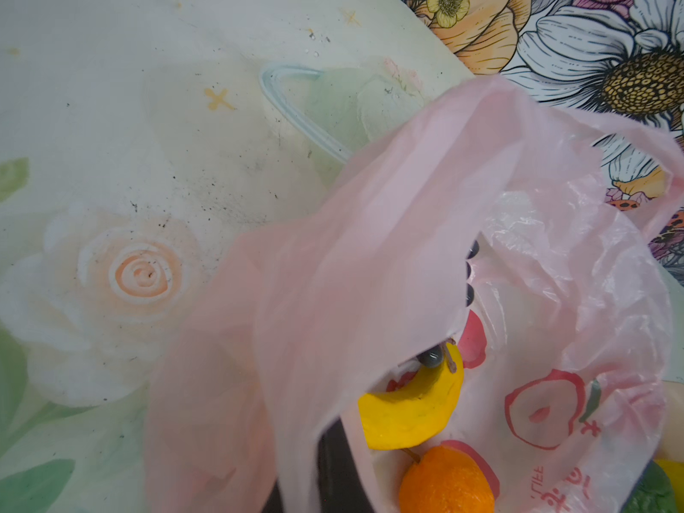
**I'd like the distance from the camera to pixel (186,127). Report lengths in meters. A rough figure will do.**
0.19 meters.

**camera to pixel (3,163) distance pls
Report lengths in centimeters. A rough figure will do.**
13 centimeters.

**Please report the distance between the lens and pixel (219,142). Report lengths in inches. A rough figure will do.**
8 inches.

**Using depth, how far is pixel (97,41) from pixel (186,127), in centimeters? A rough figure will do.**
7 centimeters.

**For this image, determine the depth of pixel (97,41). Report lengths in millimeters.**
173 millimeters.

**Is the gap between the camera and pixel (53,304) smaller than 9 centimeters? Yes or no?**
No.

